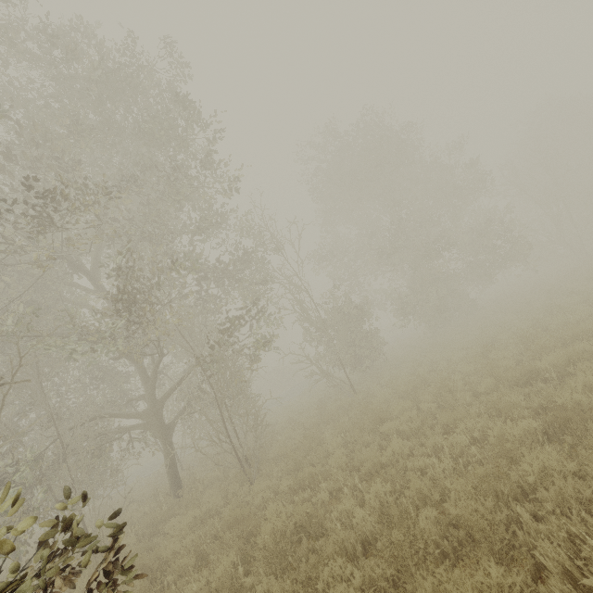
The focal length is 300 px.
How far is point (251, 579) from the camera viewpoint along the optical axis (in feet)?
16.1

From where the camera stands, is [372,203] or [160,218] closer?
[160,218]

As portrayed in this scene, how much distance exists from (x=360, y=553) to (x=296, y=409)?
14020 mm

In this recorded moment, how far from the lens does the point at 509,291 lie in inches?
1000

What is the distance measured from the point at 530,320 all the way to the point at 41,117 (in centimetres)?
1996

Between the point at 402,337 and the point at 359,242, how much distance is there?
1078 cm

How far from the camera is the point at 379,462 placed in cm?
653

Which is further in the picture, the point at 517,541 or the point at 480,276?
the point at 480,276

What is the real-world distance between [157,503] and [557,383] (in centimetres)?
1292

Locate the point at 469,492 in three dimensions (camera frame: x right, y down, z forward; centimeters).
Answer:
(247, 280, 424)

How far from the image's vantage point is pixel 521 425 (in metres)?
5.04

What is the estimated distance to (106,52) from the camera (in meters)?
12.0

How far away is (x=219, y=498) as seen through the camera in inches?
349

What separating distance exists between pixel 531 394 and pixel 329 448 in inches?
202

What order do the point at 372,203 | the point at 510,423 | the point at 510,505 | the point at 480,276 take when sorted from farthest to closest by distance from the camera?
the point at 372,203
the point at 480,276
the point at 510,423
the point at 510,505

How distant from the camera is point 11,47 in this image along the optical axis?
947 centimetres

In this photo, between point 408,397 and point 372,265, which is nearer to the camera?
point 408,397

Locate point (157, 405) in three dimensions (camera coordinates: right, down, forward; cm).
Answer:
(-563, 439, 1197)

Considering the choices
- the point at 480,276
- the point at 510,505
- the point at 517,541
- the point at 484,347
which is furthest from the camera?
the point at 480,276

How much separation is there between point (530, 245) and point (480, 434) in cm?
1835

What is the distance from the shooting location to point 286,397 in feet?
85.0

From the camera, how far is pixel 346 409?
42.0 ft

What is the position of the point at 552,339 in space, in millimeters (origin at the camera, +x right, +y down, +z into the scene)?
(7351, 1236, 8508)
